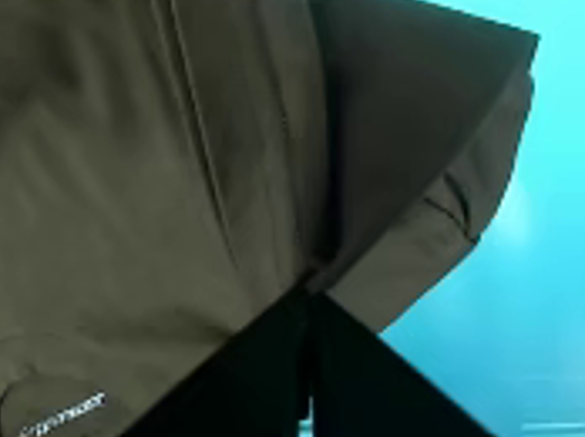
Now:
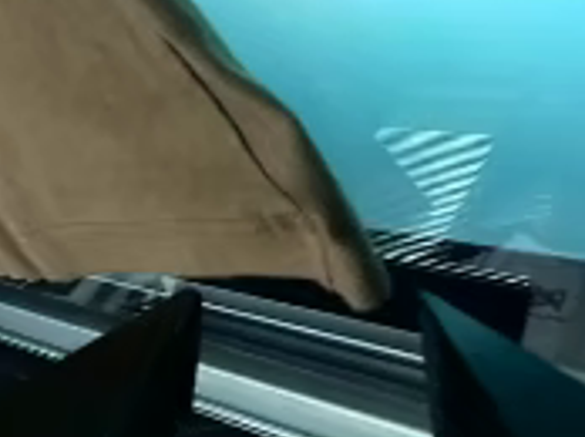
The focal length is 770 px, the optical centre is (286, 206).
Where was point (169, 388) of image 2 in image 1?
on the gripper
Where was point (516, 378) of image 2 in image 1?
on the gripper
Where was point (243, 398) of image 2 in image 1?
out of view
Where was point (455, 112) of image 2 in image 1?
out of view
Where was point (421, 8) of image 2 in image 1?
out of view
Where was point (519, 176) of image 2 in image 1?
out of view
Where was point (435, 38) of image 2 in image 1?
out of view
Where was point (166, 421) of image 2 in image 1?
on the gripper
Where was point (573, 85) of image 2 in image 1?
out of view
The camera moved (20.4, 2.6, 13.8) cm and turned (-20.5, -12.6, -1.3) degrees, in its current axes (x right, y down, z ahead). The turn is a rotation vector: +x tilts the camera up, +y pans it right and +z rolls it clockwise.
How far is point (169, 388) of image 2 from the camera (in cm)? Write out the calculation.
Same point in image 1: it moves with the camera, so can't triangulate
Estimated depth ≈ 14.2 cm
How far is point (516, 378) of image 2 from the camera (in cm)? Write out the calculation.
Same point in image 1: it moves with the camera, so can't triangulate
Estimated depth ≈ 12.1 cm
